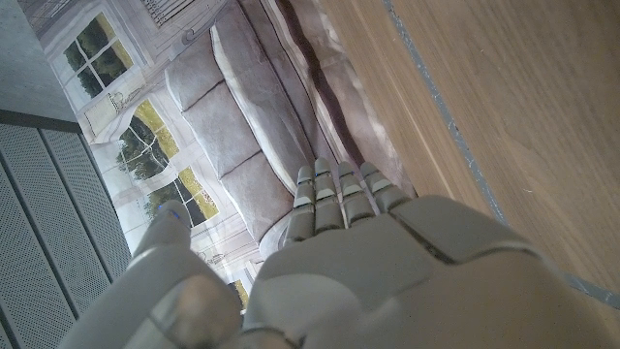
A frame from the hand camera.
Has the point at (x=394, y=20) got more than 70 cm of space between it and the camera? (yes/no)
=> no
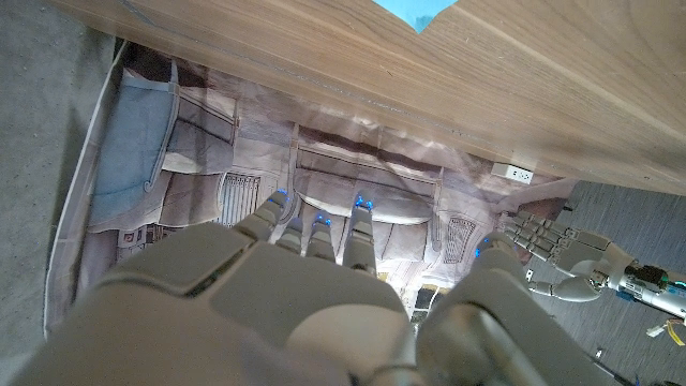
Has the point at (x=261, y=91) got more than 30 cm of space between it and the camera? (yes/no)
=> yes
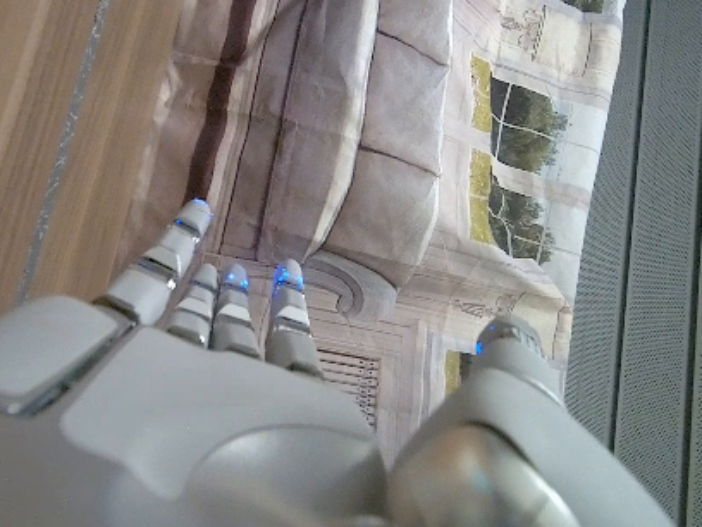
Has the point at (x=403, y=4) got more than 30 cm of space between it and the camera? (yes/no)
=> yes
